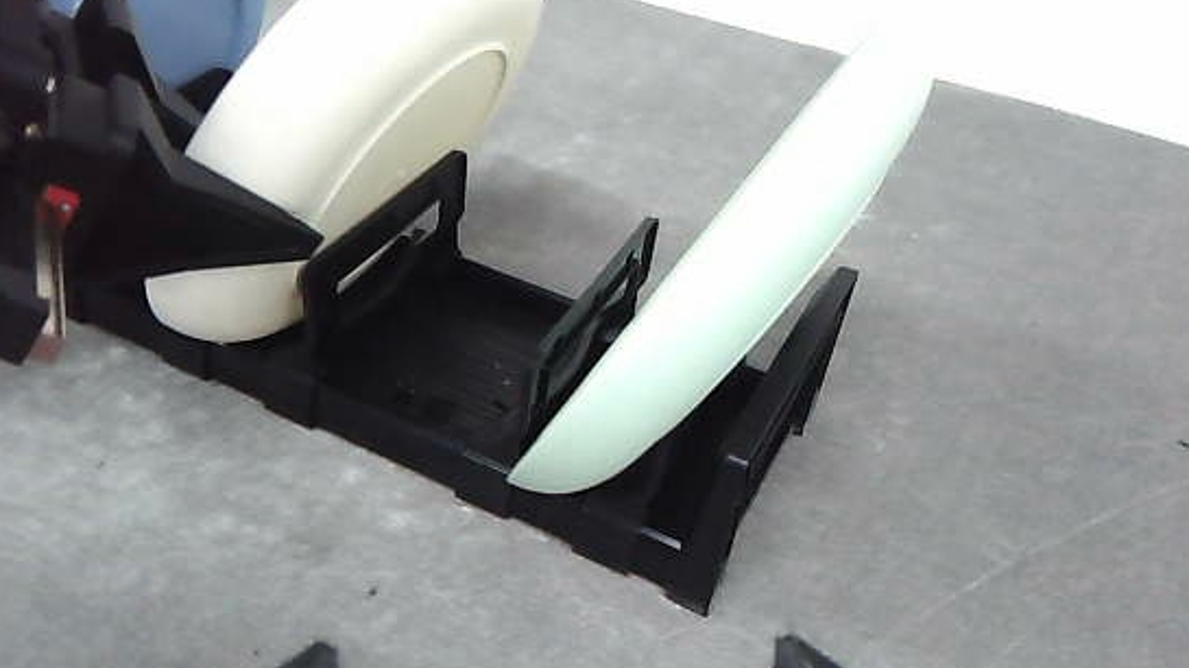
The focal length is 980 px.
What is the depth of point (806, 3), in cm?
67.3
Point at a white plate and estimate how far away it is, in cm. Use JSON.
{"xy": [771, 236], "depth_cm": 23.9}
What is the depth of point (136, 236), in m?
0.295
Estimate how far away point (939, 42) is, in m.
0.647
